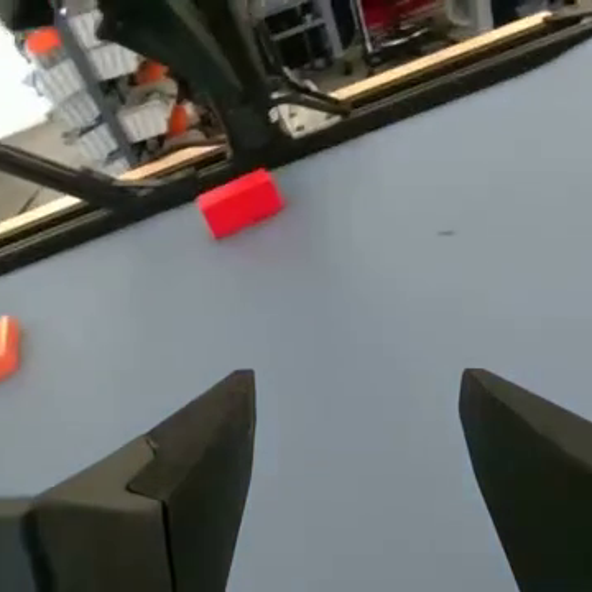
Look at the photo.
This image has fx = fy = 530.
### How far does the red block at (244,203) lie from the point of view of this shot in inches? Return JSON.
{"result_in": 16.0}

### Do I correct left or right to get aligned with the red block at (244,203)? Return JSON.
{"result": "left"}

